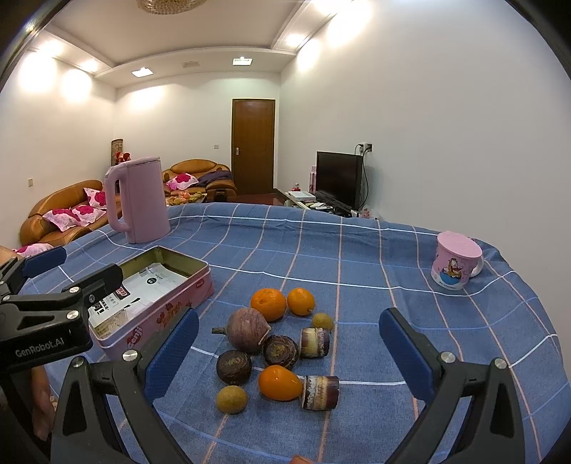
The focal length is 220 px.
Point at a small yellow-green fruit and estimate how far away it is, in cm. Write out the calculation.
Pixel: (322, 321)
Edges: (312, 318), (334, 324)
Size in the image = sqrt((334 - 312)^2 + (324 - 318)^2) = 23 px
True size ≈ 2.8 cm
Distance = focal length * true size / size in the image = 220 * 2.8 / 23 = 26.8 cm
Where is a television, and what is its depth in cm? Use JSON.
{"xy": [339, 178], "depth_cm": 180.9}
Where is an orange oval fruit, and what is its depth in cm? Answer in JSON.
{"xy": [279, 383], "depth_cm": 16.4}
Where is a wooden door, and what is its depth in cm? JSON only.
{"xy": [253, 146], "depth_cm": 411.2}
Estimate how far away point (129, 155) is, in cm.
323.1
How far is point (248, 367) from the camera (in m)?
0.184
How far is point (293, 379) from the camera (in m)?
0.169
